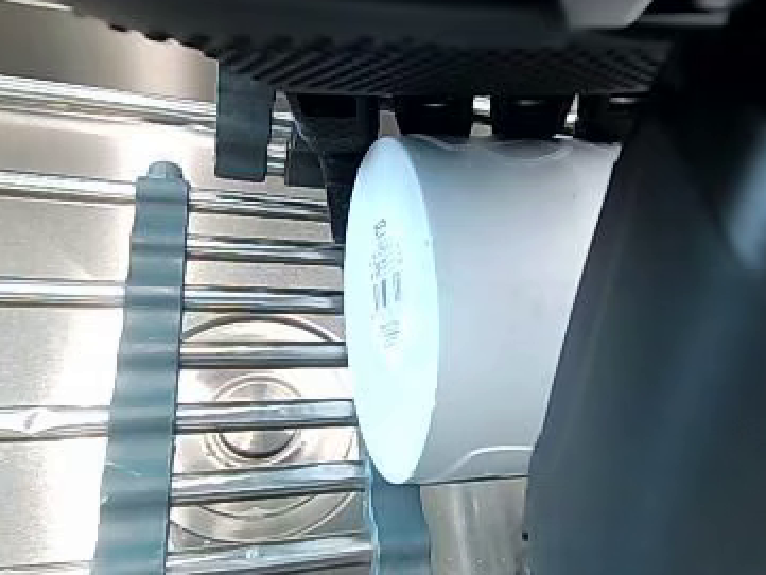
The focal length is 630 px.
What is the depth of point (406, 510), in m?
0.151
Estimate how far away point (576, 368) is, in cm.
6.0
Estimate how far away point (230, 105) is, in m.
0.155
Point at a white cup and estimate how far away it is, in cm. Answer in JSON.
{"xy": [467, 230], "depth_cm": 9.3}
